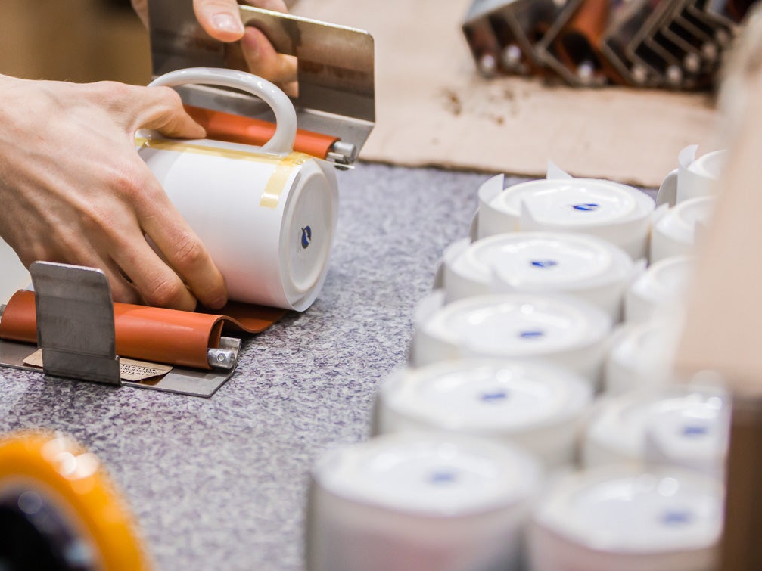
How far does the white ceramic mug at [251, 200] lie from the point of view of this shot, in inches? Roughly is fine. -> 43 inches.
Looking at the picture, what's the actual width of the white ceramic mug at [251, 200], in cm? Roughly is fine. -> 8 centimeters.
